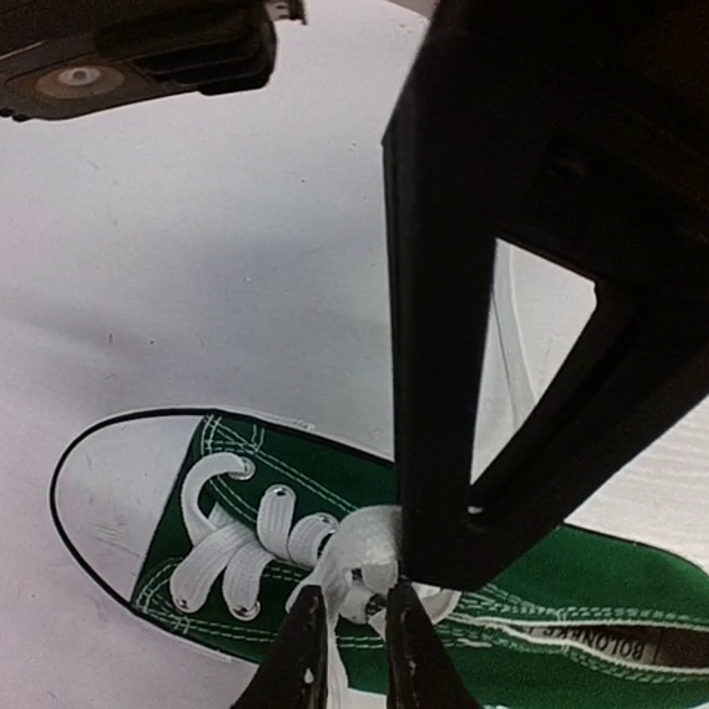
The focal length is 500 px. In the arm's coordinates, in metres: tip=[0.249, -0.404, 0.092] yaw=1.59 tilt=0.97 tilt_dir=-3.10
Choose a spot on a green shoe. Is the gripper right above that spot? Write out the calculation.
Green shoe: pixel (176, 502)
Spot straight below the gripper: (367, 602)
Offset right in the picture ~ -0.062 m
Offset up in the picture ~ 0.029 m
Picture right, in the arm's axes = (cos(yaw), sin(yaw)) = (cos(1.59), sin(1.59)) = (-0.019, 1.000)
Picture up, in the arm's axes = (-sin(yaw), cos(yaw)) = (-1.000, -0.019)
Move = offset right * picture right + offset up * picture up = -0.062 * (-0.019, 1.000) + 0.029 * (-1.000, -0.019) = (-0.028, -0.063) m
New position = tip + move = (0.249, -0.404) + (-0.028, -0.063) = (0.221, -0.467) m
Length of the move = sqrt((-0.028)**2 + (-0.063)**2) = 0.069 m
Lined up (within 0.02 m)? 0.069 >= 0.02, so no
